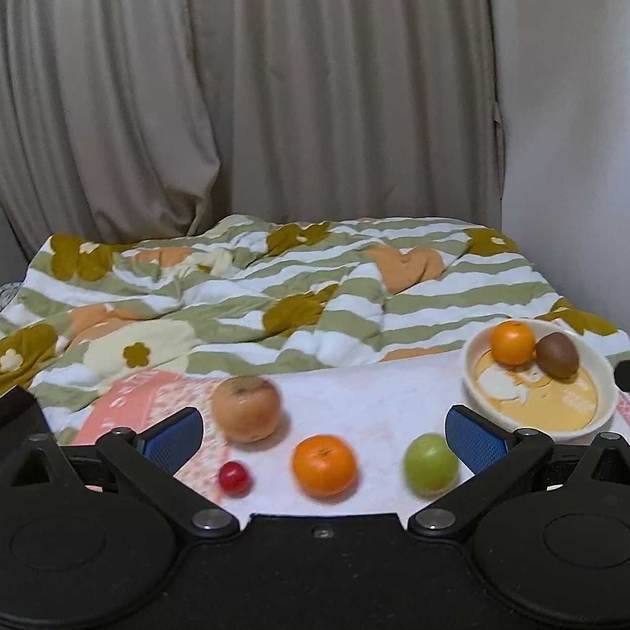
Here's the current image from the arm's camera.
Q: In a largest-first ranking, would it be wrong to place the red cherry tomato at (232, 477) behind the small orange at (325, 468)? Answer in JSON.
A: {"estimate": "no"}
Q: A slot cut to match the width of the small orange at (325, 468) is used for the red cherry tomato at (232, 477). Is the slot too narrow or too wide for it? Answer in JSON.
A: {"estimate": "too wide"}
